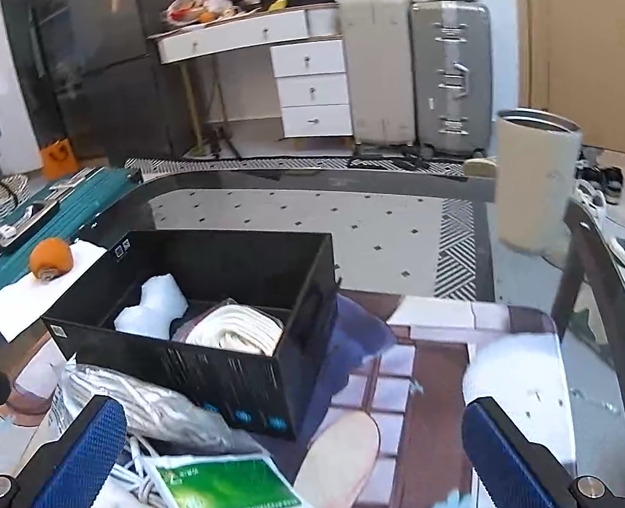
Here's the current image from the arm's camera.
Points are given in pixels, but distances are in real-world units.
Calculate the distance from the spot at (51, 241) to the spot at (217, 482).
I'd say 0.387 m.
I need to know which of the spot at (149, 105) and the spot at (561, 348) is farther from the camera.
The spot at (149, 105), it's more distant.
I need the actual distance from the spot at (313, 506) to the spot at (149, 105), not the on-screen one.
Around 2.275 m.
